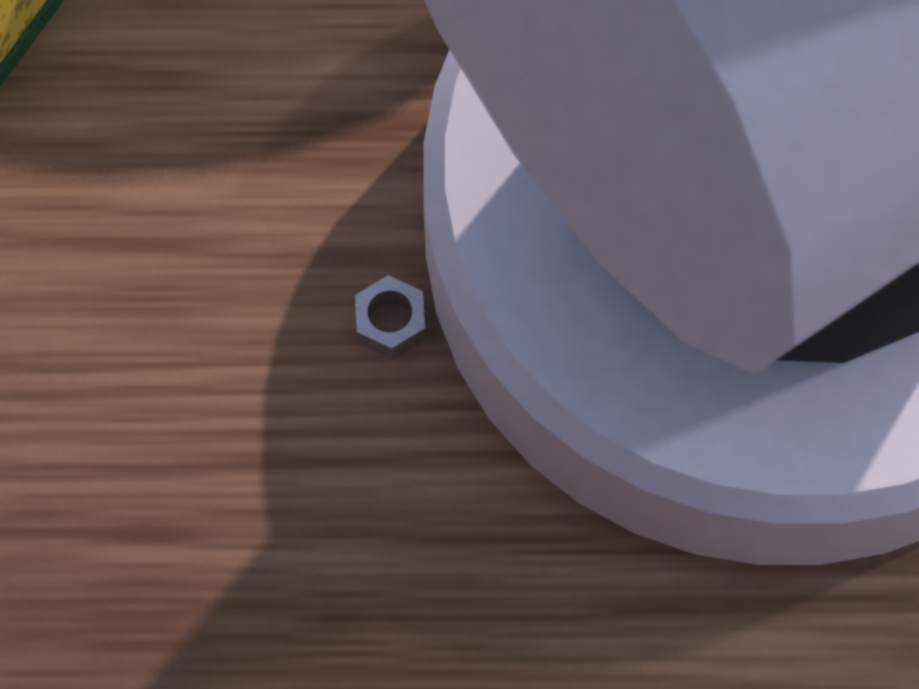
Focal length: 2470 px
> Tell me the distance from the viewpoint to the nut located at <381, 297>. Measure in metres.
0.471
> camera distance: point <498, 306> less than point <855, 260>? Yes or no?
No.
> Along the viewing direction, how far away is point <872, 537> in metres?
0.440
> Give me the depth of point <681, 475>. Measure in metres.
0.426
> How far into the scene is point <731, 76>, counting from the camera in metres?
0.292
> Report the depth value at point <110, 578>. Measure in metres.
0.456
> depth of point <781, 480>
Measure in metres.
0.426
